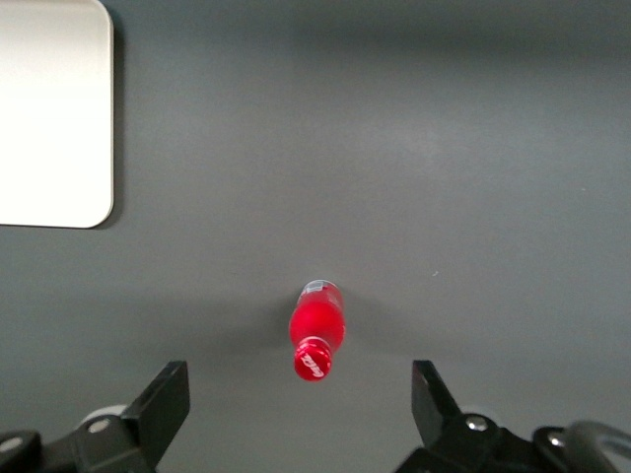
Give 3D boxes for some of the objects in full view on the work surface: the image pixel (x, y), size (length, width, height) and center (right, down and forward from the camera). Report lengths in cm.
red bottle: [316, 326]; [4.8, 4.5, 17.6]; [0.3, 7.6, 37.2] cm

